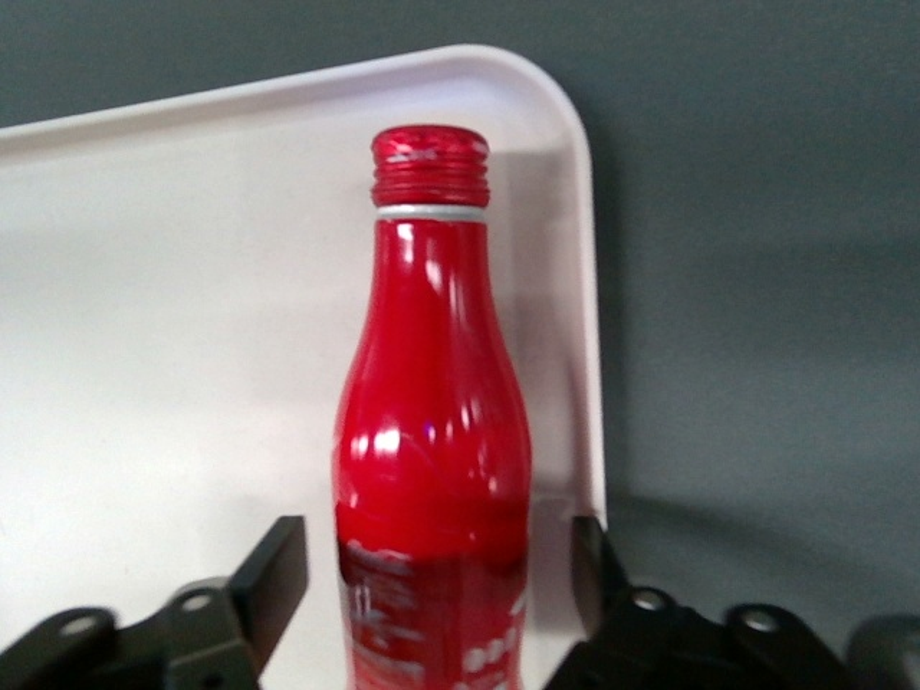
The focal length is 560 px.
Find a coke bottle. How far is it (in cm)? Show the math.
Position in the image: (430, 475)
Endpoints: (339, 407), (523, 407)
Size in the image = 523 - 339 = 184 px
Real size ~ 4.6 cm
Distance from the camera = focal length * real size / size in the image = 560 * 4.6 / 184 = 14.0 cm
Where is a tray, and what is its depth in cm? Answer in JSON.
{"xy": [173, 316], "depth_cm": 19.3}
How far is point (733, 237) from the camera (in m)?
0.148
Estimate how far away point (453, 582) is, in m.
0.133
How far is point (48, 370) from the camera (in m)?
0.210
